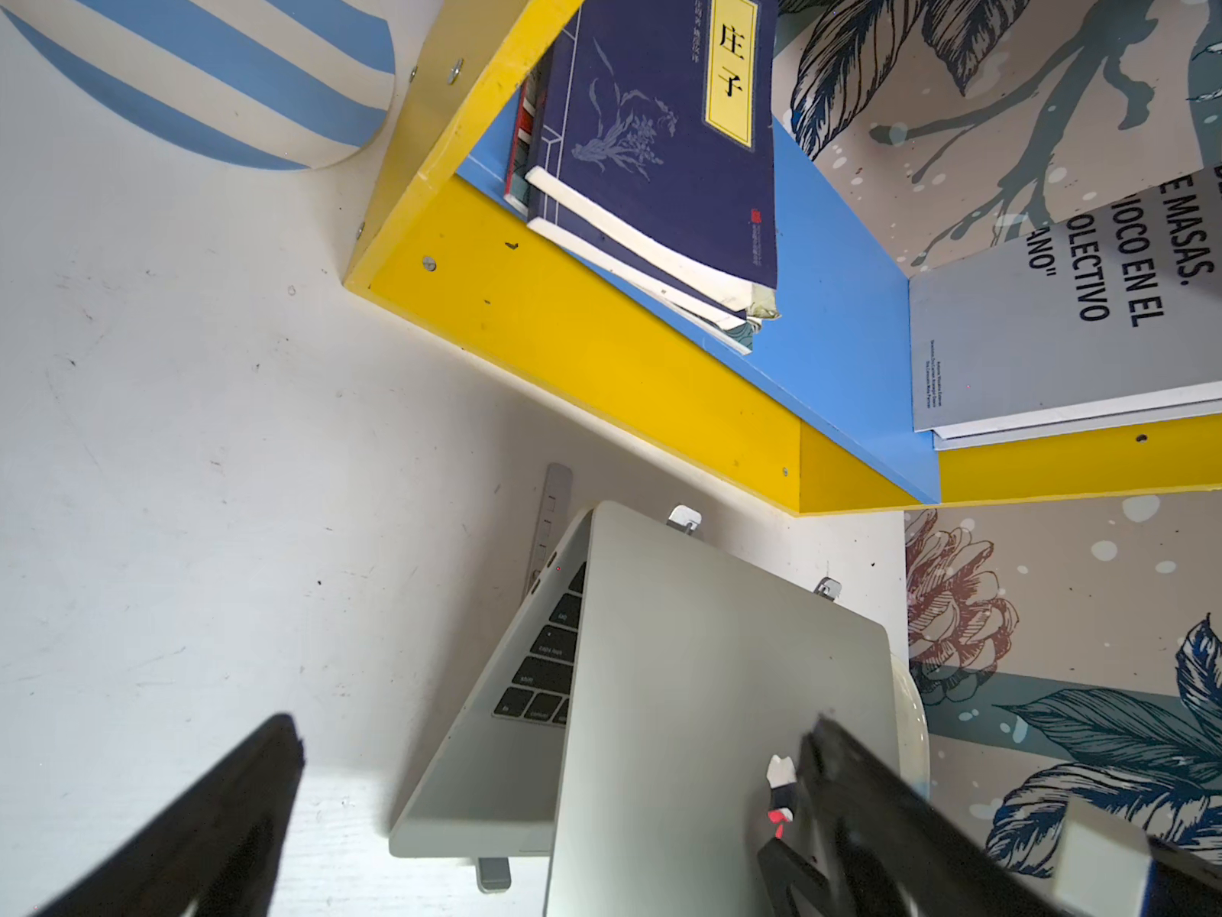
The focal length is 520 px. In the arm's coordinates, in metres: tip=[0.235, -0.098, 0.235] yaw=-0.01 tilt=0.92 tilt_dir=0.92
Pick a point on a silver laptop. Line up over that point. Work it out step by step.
Silver laptop: at (468, 801)
Where the gripper would land: (292, 633)
Offset right in the picture ≈ 0.087 m
Offset up in the picture ≈ -0.083 m
Picture right, in the arm's axes = (cos(yaw), sin(yaw)) = (cos(-0.01), sin(-0.01)) = (1.000, -0.010)
Picture up, in the arm's axes = (-sin(yaw), cos(yaw)) = (0.010, 1.000)
Move = offset right · picture right + offset up · picture up = 0.087 · (1.000, -0.010) + (-0.083) · (0.010, 1.000) = (0.086, -0.084) m
Goal = tip + move = (0.235, -0.098) + (0.086, -0.084) = (0.321, -0.182) m
Distance to move = √(0.086² + (-0.084)²) = 0.120 m
Lined up before moving (within 0.02 m)? 0.120 ≥ 0.02, so no
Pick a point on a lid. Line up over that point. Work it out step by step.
Lid: at (691, 715)
Where the gripper would land: (292, 633)
Offset right in the picture ≈ 0.147 m
Offset up in the picture ≈ -0.034 m
Picture right, in the arm's axes = (cos(yaw), sin(yaw)) = (cos(-0.01), sin(-0.01)) = (1.000, -0.010)
Picture up, in the arm's axes = (-sin(yaw), cos(yaw)) = (0.010, 1.000)
Move = offset right · picture right + offset up · picture up = 0.147 · (1.000, -0.010) + (-0.034) · (0.010, 1.000) = (0.147, -0.035) m
Goal = tip + move = (0.235, -0.098) + (0.147, -0.035) = (0.382, -0.133) m
Distance to move = √(0.147² + (-0.035)²) = 0.151 m
Lined up before moving (within 0.02 m)? 0.151 ≥ 0.02, so no
